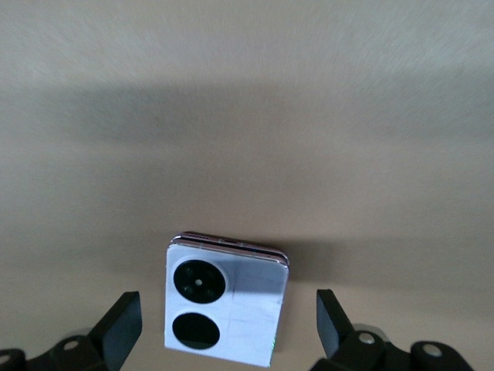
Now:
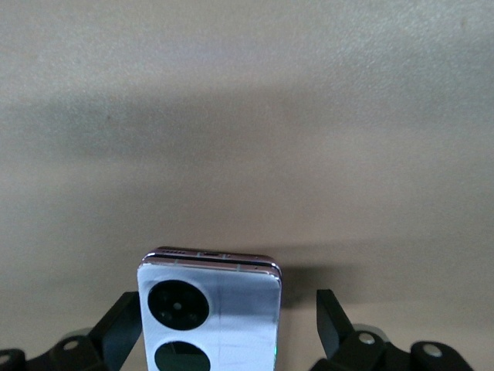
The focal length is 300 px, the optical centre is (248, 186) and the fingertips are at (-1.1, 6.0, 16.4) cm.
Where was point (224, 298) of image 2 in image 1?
[239, 279]
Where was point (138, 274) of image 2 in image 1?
[167, 253]
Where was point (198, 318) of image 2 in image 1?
[215, 294]
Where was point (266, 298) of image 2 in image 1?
[274, 283]
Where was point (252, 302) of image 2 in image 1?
[262, 285]
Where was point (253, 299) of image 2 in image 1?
[263, 282]
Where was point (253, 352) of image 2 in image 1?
[258, 328]
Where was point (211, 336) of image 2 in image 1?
[224, 311]
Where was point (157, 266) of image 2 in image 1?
[184, 247]
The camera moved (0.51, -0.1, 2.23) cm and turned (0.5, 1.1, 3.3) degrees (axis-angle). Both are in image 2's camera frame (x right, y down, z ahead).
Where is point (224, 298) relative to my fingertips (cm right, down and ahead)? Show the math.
Match in image 1: (239, 279)
Lens distortion: small
Without the rotation = (239, 279) rotated by (-0.5, -1.1, -3.3) degrees = (239, 282)
Shift in y = 282 - 298 = -16 px
Pixels from centre = 282 - 186 = 96 px
Depth = (focal length * move down - pixels from centre * move ahead) / shift = (300 * (-0.1) - 96 * 2.23) / (-16) = (-30 - 214.08) / (-16) = -244.08 / (-16) = 15.3 cm
Right of the camera = (x - centre x) * depth / focal length = (224 - 248) * 15.3 / 300 = -1.2 cm
Down from the camera = (y - centre y) * depth / focal length = (298 - 186) * 15.3 / 300 = 5.7 cm
From the fingertips = (right, down, depth) - fingertips = (-1.2, 5.7, 15.3) - (-1.1, 6.0, 16.4) = (-0.1, -0.3, -1.1) cm
Is that point where the fingertips would close? yes
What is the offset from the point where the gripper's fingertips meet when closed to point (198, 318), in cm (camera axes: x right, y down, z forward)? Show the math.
Match in image 1: (215, 294)
Lens distortion: small
Without the rotation = (215, 294) rotated by (-0.5, -1.1, -3.3) degrees = (215, 299)
Shift in y = 299 - 318 = -19 px
Pixels from centre = 299 - 186 = 113 px
Depth = (focal length * move down - pixels from centre * move ahead) / shift = (300 * (-0.1) - 113 * 2.23) / (-19) = (-30 - 251.99) / (-19) = -281.99 / (-19) = 14.8 cm
Right of the camera = (x - centre x) * depth / focal length = (198 - 248) * 14.8 / 300 = -2.5 cm
Down from the camera = (y - centre y) * depth / focal length = (318 - 186) * 14.8 / 300 = 6.5 cm
From the fingertips = (right, down, depth) - fingertips = (-2.5, 6.5, 14.8) - (-1.1, 6.0, 16.4) = (-1.4, 0.5, -1.6) cm
Is that point where the fingertips would close? yes
